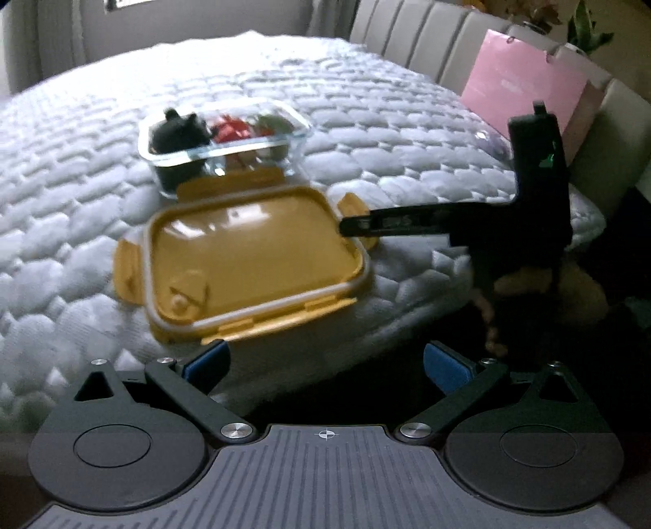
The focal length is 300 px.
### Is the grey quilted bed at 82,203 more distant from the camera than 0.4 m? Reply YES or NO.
NO

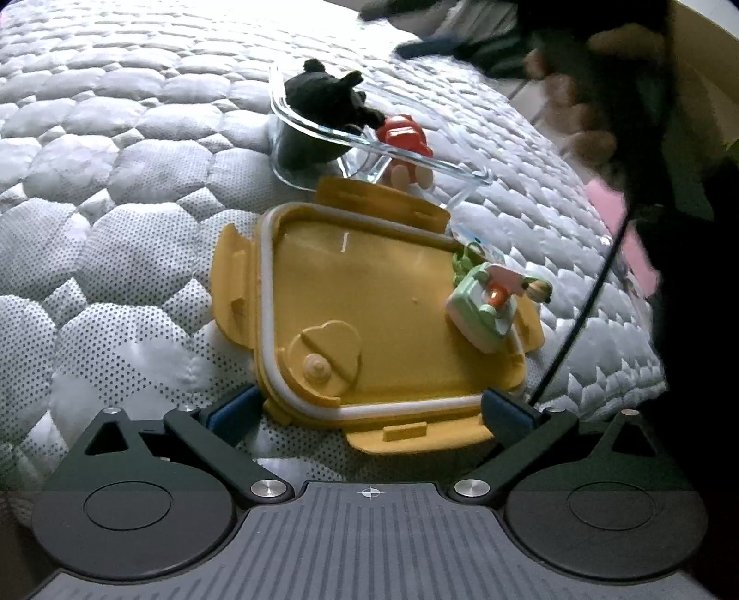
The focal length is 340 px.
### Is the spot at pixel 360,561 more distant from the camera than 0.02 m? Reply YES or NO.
YES

